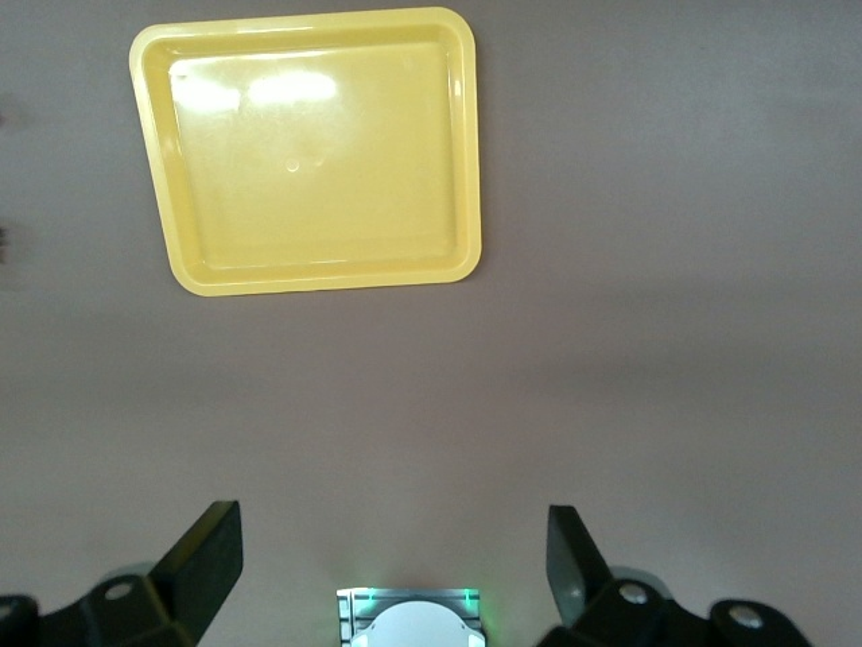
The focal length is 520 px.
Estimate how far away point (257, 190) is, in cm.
56.0
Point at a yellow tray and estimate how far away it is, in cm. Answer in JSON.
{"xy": [313, 140], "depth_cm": 54.5}
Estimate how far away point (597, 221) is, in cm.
57.0
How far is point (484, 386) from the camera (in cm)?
62.6
